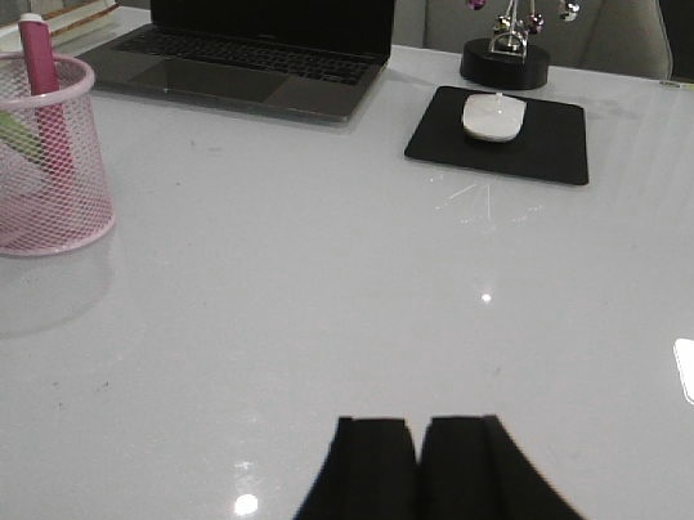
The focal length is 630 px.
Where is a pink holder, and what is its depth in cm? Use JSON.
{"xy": [45, 179], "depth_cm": 37.7}
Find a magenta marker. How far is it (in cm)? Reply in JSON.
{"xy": [43, 79], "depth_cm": 39.3}
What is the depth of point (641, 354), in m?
0.37
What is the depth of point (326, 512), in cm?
8.6
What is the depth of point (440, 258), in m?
0.44
